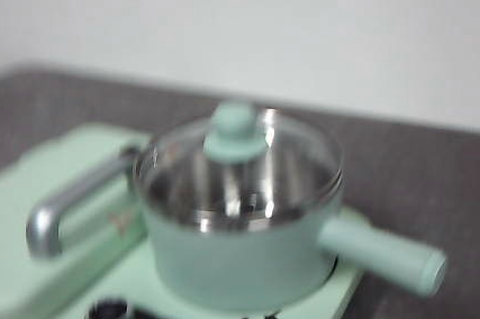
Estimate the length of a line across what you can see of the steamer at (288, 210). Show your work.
Real size ≈ 15.3 cm
Edges: (275, 110), (300, 300)
Size in pixels = √((300 - 275)² + (300 - 110)²) = 192 px
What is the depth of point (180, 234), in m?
0.341
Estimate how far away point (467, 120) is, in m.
0.708
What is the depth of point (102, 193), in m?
0.436
